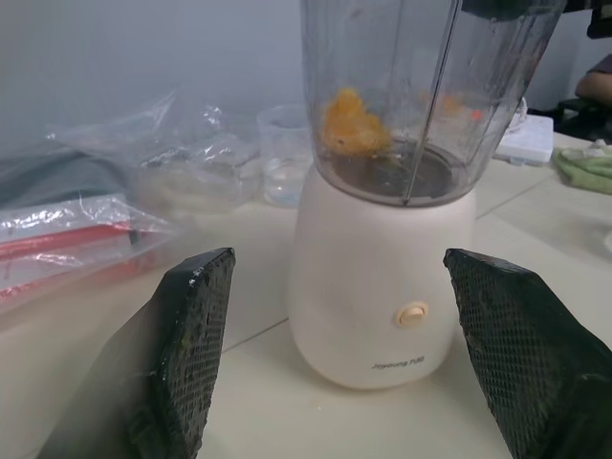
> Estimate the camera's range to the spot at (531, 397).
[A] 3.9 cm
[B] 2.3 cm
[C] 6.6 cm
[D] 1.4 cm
C
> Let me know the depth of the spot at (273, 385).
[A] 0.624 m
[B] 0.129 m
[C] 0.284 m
C
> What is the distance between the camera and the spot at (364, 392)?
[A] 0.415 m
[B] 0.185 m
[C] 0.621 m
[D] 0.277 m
D
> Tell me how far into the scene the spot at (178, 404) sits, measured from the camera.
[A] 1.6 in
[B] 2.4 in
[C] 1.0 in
B
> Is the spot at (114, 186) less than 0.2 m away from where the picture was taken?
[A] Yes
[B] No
B
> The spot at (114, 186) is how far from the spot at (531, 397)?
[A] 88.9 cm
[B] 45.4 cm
B
